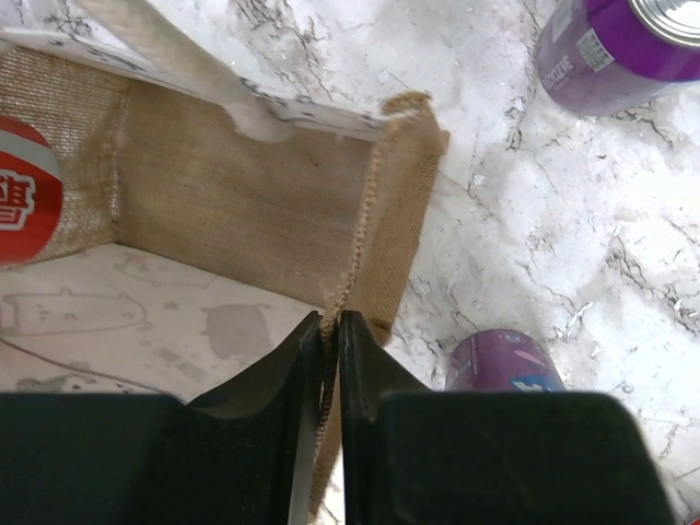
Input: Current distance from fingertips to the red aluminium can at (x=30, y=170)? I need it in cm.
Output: Around 15.8 cm.
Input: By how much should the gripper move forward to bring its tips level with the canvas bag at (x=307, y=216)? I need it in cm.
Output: Around 12.2 cm.
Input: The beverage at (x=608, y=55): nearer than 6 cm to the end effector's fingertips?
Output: No.
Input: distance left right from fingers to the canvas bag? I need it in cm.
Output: Left by 2.1 cm.
